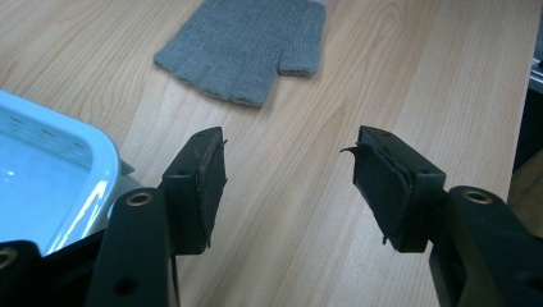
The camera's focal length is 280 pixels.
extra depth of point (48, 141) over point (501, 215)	6.8 cm
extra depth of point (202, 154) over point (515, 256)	3.3 cm
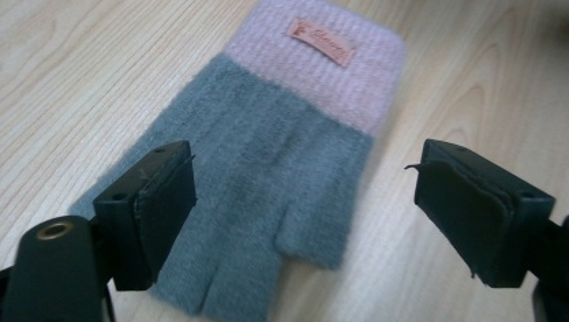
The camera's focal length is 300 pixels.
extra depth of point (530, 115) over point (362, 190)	2.6 cm
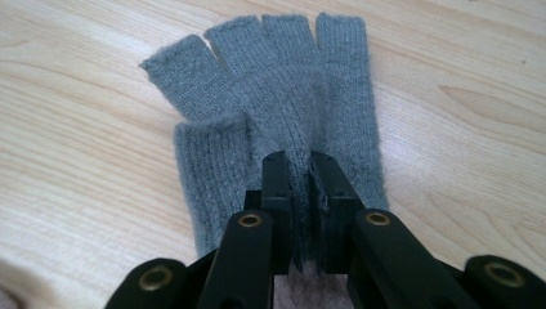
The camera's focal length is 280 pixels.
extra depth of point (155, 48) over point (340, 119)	2.5 cm
